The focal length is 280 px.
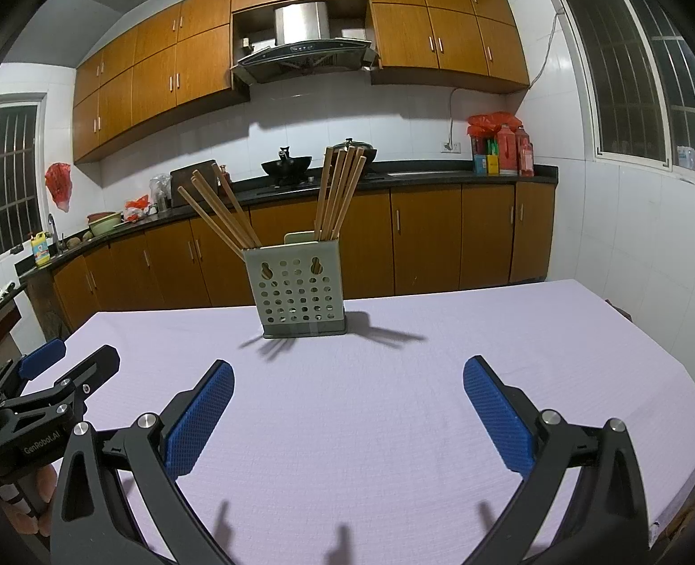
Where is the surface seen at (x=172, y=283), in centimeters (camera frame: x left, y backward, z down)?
(113.4, -153.3, 0.9)

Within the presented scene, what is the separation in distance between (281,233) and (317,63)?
115.7 centimetres

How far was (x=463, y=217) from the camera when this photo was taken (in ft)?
4.78

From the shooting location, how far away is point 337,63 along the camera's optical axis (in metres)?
1.42

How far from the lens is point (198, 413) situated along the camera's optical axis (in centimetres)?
7.6

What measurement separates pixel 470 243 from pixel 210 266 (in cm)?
155.3

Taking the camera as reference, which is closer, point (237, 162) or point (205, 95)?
point (205, 95)

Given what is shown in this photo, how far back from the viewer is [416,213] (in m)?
1.44

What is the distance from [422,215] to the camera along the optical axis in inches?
57.05

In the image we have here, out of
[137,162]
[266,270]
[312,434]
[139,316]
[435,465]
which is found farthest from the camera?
[137,162]

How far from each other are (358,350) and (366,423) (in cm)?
12.6

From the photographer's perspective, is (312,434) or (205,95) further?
(205,95)

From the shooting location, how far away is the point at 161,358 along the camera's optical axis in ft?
1.20

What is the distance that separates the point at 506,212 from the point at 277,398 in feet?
5.41

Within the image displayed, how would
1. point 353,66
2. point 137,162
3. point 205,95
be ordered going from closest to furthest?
point 205,95 → point 353,66 → point 137,162

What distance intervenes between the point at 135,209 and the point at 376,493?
8.103 ft

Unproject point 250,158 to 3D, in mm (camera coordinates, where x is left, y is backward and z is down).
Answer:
(707, -1786, -901)

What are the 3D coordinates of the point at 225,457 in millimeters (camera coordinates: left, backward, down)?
(122, -215, 174)

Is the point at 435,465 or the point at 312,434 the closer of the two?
the point at 435,465

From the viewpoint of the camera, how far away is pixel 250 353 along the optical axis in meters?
0.38

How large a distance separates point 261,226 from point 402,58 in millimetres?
1333

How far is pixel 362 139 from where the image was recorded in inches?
70.10

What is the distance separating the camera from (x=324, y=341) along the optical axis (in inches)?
15.74
